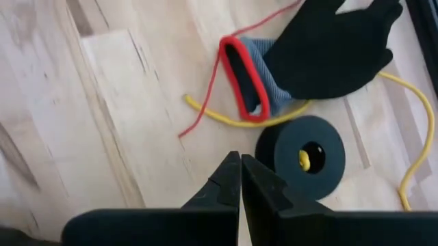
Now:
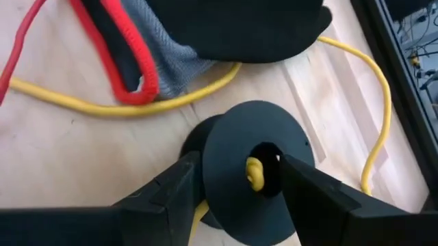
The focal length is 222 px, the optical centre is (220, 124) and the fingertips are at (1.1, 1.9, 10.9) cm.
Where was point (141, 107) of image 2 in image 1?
[256, 123]
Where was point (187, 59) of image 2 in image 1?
[285, 98]
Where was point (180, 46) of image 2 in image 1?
[282, 90]
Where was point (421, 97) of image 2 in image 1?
out of view
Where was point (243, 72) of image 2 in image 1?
[315, 103]
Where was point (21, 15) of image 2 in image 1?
[202, 71]
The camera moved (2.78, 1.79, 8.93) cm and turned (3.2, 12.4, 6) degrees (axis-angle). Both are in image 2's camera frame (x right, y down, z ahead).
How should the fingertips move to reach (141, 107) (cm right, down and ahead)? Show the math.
Match in image 1: (256, 123)
Lens distortion: small
Corrected for the turn = (256, 123) rotated by (-3.2, -12.4, -6) degrees = (208, 134)
Parallax in x = 208 - 141 = 67 px
Pixels from centre = 208 - 220 = -12 px
Depth = (focal length * move right - pixels from centre * move ahead) / parallax = (222 * 2.78 - (-12) * 8.93) / 67 = (617.16 - (-107.16)) / 67 = 724.32 / 67 = 10.8 cm
Right of the camera = (x - centre x) * depth / focal length = (141 - 220) * 10.8 / 222 = -3.8 cm
Down from the camera = (y - centre y) * depth / focal length = (107 - 124) * 10.8 / 222 = -0.8 cm
Offset = (right, down, depth) - fingertips = (-3.8, -0.8, 10.8) - (1.1, 1.9, 10.9) = (-4.9, -2.7, -0.1) cm
Would the fingertips close on that exact spot? no
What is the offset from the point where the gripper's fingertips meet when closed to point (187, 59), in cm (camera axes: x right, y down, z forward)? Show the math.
Match in image 1: (285, 98)
Lens distortion: small
Corrected for the turn = (285, 98) rotated by (-3.2, -12.4, -6) degrees = (233, 107)
Parallax in y = 107 - 59 = 48 px
Pixels from centre = 107 - 124 = -17 px
Depth = (focal length * move down - pixels from centre * move ahead) / parallax = (222 * 1.79 - (-17) * 8.93) / 48 = (397.38 - (-151.81)) / 48 = 549.19 / 48 = 11.4 cm
Right of the camera = (x - centre x) * depth / focal length = (187 - 220) * 11.4 / 222 = -1.7 cm
Down from the camera = (y - centre y) * depth / focal length = (59 - 124) * 11.4 / 222 = -3.3 cm
Offset = (right, down, depth) - fingertips = (-1.7, -3.3, 11.4) - (1.1, 1.9, 10.9) = (-2.8, -5.2, 0.5) cm
Would the fingertips close on that exact spot? no
